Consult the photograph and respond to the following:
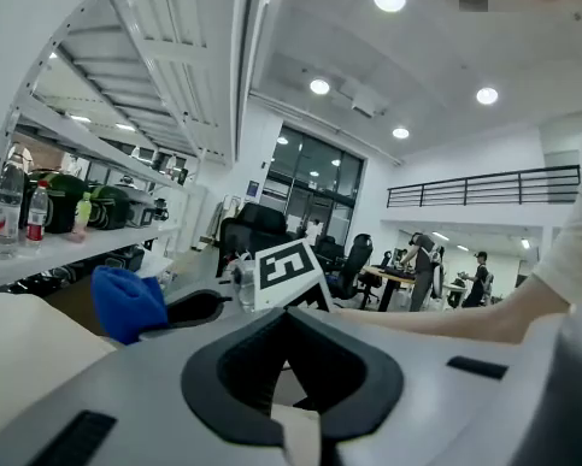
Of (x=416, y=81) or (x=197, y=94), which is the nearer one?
(x=197, y=94)

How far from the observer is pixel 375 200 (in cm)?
624.6

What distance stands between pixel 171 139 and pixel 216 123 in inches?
77.35

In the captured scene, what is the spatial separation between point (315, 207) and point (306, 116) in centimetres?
306.3

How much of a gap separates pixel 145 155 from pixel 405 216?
8.828 m

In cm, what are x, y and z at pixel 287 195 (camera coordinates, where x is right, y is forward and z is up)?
(-11.4, 580.9, 121.5)

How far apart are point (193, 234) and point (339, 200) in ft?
15.752

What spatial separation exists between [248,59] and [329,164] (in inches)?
198.48

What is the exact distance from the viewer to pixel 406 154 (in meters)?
6.290

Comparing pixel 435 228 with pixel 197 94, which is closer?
pixel 197 94

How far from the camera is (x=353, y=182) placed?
250.63 inches

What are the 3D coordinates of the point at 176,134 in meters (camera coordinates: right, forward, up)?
(-0.973, 1.256, 0.834)

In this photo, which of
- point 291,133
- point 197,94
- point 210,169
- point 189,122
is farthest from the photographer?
point 291,133

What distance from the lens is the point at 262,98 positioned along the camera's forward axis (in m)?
4.720

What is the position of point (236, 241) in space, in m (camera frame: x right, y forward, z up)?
(-0.353, 1.157, -0.057)

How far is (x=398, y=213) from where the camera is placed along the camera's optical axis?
5.839 meters

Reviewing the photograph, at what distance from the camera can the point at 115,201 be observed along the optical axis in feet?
2.606

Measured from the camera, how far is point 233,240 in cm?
115.0

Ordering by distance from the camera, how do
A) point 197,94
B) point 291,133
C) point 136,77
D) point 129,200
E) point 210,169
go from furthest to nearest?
point 291,133, point 210,169, point 197,94, point 129,200, point 136,77

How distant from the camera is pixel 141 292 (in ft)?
0.395

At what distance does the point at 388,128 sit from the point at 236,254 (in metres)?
6.940

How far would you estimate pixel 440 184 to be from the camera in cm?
464.1
